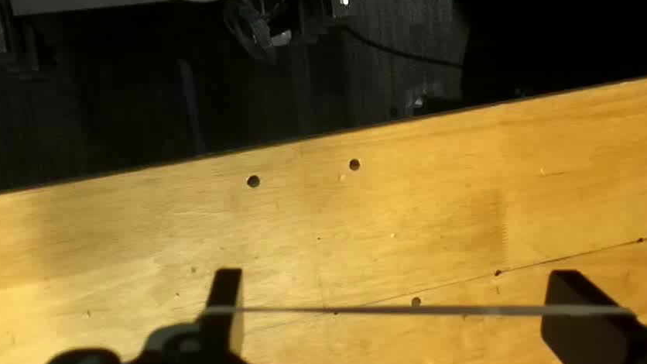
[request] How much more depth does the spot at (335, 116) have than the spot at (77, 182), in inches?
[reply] 34.8
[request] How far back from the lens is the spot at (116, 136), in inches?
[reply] 45.3
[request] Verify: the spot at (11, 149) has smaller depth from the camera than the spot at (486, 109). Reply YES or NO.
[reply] NO
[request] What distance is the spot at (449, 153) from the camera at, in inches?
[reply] 18.2
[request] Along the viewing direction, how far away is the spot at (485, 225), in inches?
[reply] 19.0
